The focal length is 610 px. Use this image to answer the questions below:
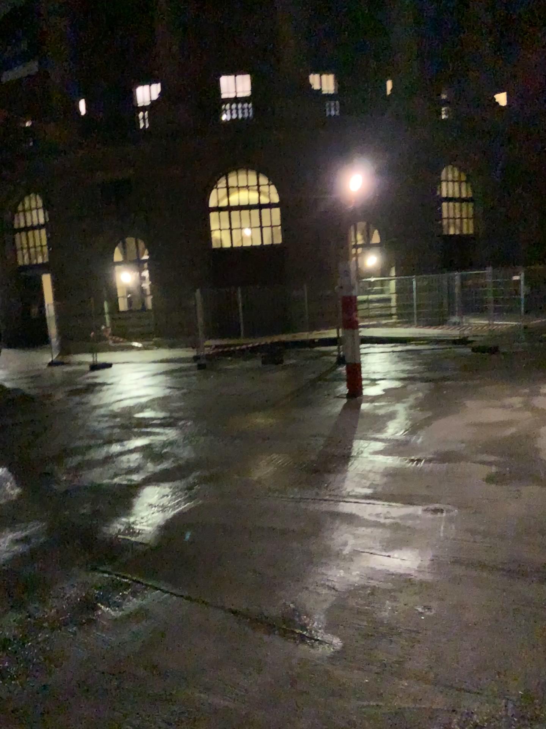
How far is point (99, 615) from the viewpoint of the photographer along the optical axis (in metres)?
2.85

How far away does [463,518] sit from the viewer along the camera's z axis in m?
3.82

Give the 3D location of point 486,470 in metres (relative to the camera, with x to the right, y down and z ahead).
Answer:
(1.68, 0.88, 4.74)

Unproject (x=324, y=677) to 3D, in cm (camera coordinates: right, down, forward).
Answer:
(20, 121, 229)

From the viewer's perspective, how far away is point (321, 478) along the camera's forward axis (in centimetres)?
487

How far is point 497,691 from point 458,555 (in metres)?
1.18

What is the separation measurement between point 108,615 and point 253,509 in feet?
5.00

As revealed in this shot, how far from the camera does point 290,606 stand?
283cm

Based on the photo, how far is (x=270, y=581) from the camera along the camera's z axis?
3.10m

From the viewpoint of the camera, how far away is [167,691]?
2.26 meters

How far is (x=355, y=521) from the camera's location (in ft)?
12.8

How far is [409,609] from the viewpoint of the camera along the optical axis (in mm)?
2742

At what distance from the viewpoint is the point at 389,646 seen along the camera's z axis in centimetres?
246

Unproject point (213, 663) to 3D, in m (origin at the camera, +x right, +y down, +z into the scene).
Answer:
(-0.23, 1.22, 2.42)
